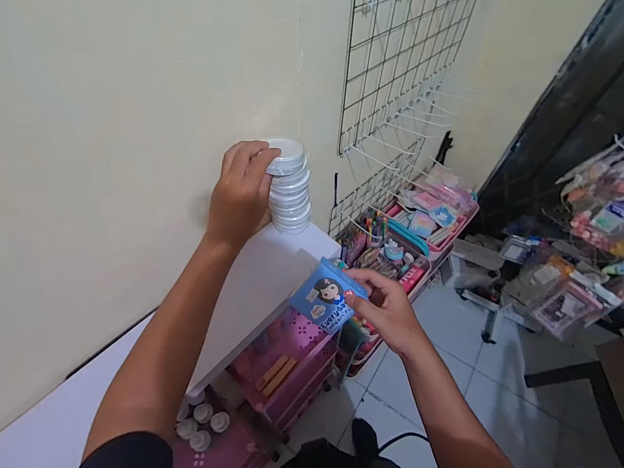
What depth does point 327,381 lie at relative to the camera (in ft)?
4.431

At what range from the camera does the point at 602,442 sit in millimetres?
1091

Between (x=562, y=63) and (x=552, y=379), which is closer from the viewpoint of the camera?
(x=562, y=63)

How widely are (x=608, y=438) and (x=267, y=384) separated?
4.284 feet

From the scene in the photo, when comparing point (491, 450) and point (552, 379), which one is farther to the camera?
point (552, 379)

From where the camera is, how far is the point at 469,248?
151.8 centimetres

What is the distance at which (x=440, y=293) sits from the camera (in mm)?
1647

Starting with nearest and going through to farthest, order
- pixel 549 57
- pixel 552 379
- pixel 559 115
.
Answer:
1. pixel 549 57
2. pixel 559 115
3. pixel 552 379

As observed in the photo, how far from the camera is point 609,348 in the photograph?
1005 millimetres

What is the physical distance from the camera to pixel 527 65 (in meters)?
1.037

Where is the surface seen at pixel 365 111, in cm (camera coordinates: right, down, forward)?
(12.2, -27.8, 66.8)

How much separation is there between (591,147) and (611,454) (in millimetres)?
1139

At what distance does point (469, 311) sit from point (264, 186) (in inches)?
61.63

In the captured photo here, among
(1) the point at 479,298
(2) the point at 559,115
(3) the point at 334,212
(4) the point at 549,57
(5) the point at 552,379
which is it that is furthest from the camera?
(1) the point at 479,298

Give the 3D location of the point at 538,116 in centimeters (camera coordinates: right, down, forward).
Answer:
(88.3, -45.9, 114.5)

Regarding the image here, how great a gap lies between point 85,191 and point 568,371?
168.3cm

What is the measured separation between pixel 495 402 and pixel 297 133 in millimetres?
1568

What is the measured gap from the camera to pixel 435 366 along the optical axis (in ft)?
1.293

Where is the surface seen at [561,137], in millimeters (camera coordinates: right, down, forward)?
(1000, -386, 1178)

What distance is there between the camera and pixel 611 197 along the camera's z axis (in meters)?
0.765

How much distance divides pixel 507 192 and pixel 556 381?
855 mm

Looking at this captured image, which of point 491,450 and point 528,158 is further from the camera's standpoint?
point 528,158

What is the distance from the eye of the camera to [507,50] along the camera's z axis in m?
1.030
